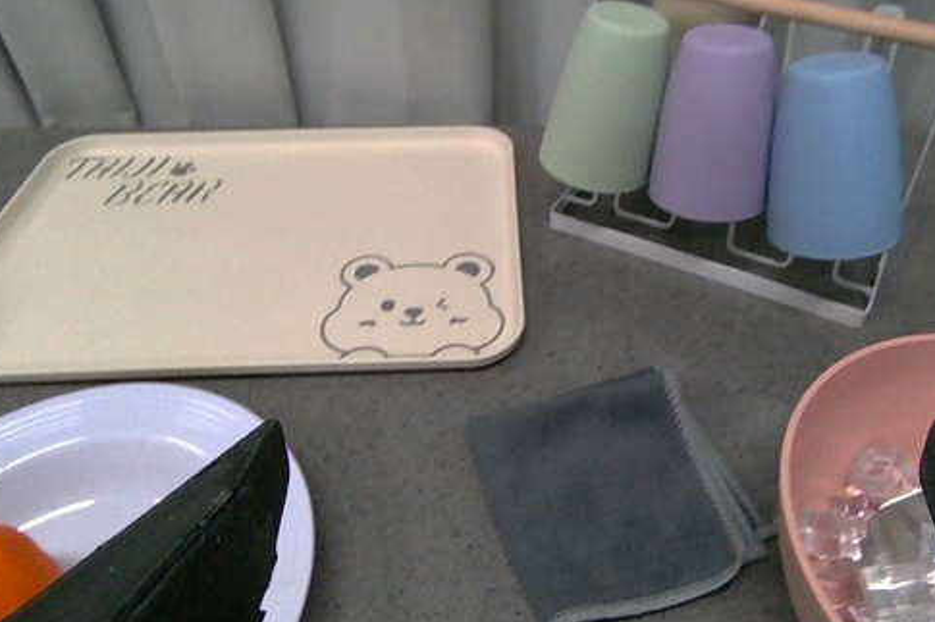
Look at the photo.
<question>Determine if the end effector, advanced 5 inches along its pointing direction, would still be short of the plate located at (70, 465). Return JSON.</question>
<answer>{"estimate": true}</answer>
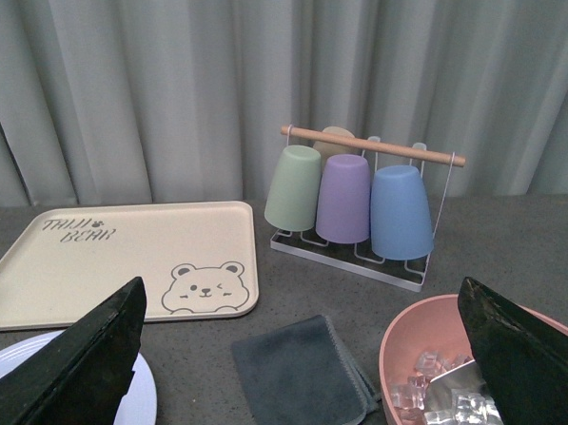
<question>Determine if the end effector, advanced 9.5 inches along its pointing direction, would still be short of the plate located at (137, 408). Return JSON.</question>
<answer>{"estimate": false}</answer>
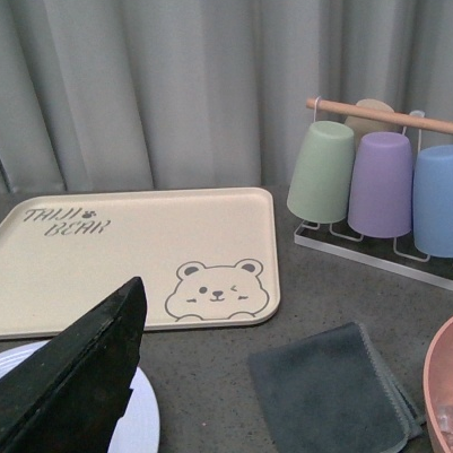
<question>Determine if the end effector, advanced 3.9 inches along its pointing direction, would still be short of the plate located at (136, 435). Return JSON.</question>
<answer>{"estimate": true}</answer>
